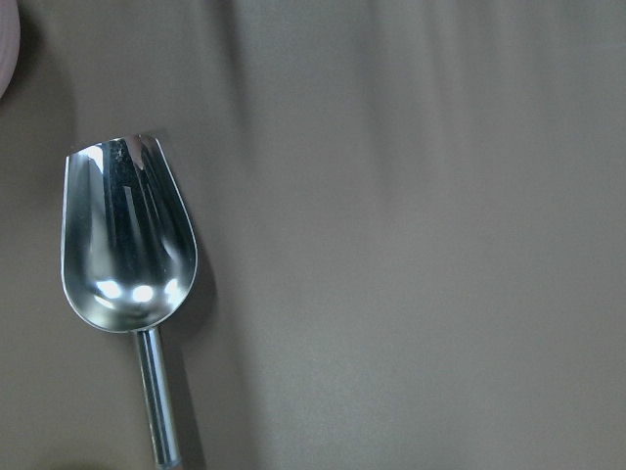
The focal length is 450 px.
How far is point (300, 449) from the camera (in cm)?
36.5
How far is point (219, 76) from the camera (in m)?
0.351
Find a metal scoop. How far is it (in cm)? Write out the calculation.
Pixel: (127, 235)
Edge pixels: (68, 302), (184, 302)
Apparent size = 184 − 68 = 116 px
Actual size ≈ 8.0 cm
Distance = focal length × actual size ÷ apparent size = 450 × 8.0 ÷ 116 = 31.0 cm
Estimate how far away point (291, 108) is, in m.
0.352
